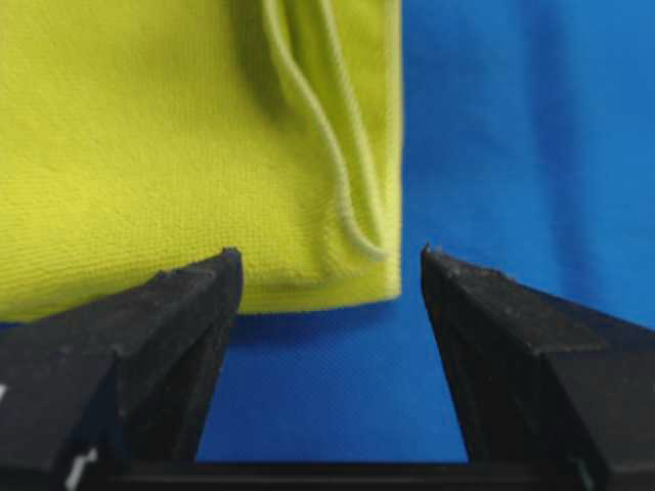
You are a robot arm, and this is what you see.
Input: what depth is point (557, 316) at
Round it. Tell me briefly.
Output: The camera is separated from point (557, 316) by 0.10 metres.
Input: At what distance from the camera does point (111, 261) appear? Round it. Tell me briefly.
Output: The depth at point (111, 261) is 0.21 metres.
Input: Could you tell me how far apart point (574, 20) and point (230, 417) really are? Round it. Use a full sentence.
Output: Measured point to point, point (574, 20) and point (230, 417) are 0.19 metres apart.
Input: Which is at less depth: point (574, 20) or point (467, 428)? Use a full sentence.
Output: Looking at point (574, 20) and point (467, 428), the camera sits closer to point (467, 428).
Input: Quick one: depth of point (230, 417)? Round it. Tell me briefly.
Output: From the lens, point (230, 417) is about 0.21 metres away.
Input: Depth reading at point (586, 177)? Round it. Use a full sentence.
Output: The distance between the camera and point (586, 177) comes out to 0.23 metres.
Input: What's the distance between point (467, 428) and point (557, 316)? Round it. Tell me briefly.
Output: Straight-line distance, point (467, 428) to point (557, 316): 0.04 metres.
